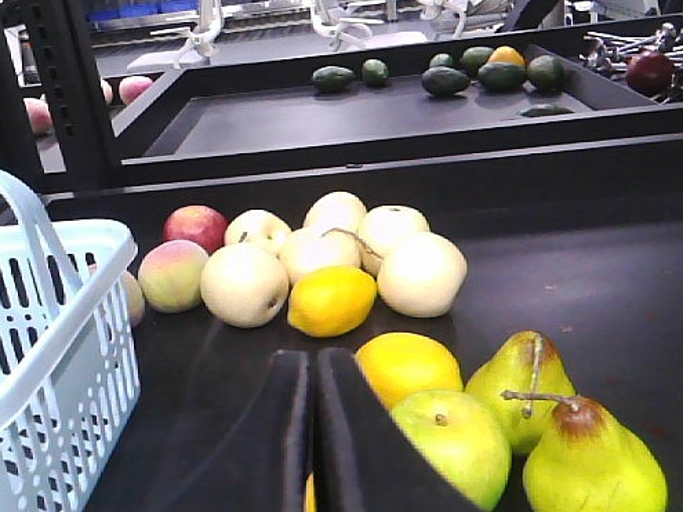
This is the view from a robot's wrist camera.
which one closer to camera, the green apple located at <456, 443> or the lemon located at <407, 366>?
The green apple
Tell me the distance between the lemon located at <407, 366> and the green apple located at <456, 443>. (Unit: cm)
Approximately 9.9 cm
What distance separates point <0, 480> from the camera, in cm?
Approximately 36.0 cm
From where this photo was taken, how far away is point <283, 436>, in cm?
Approximately 8.7 cm
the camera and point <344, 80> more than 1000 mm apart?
Yep
